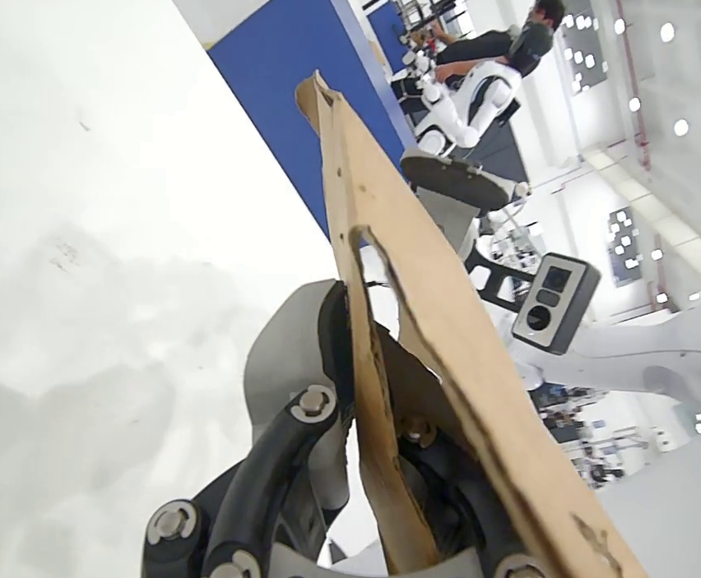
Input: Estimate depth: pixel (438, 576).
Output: 5.7 centimetres.
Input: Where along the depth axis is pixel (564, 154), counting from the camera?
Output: 659.8 centimetres.
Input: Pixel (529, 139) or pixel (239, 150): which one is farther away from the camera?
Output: Pixel (529, 139).
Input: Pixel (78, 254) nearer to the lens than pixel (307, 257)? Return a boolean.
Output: True
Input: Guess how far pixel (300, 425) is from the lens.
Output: 8.5 centimetres.
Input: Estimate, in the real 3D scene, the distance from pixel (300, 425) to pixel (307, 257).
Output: 55.5 centimetres.
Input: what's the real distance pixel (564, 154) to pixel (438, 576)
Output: 784.1 centimetres.
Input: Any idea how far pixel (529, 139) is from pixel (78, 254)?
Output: 754.8 centimetres.
